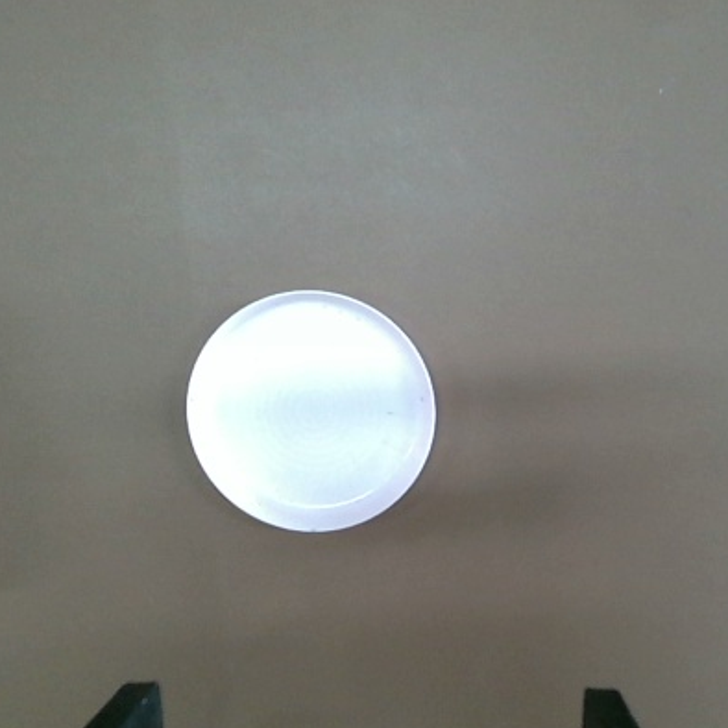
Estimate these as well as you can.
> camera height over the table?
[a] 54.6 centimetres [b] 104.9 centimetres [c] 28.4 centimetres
[a]
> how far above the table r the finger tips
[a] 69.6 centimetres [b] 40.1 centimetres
[b]
